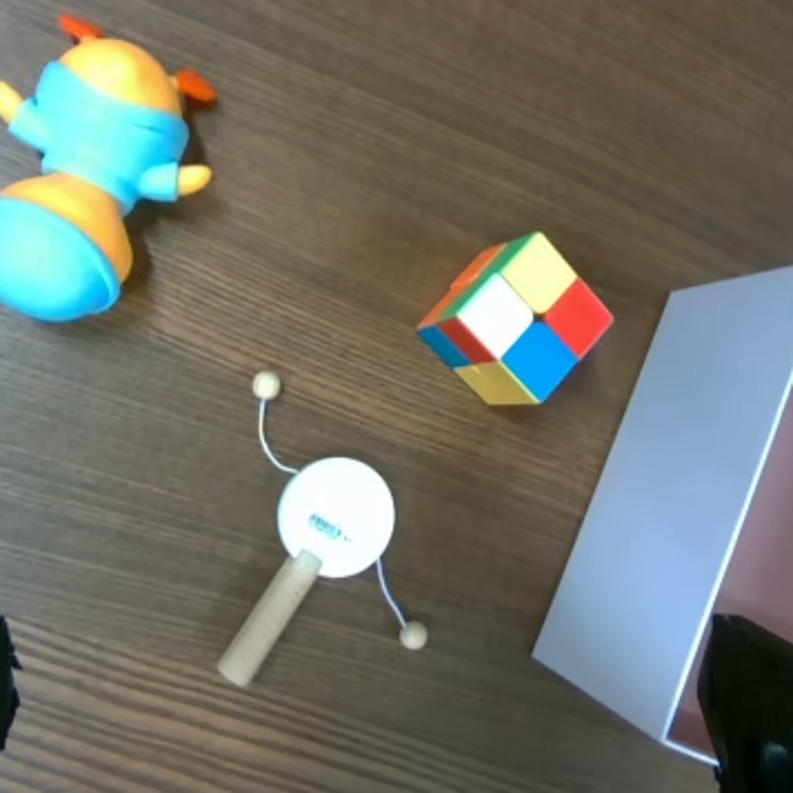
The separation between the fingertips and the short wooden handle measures 8.0 in.
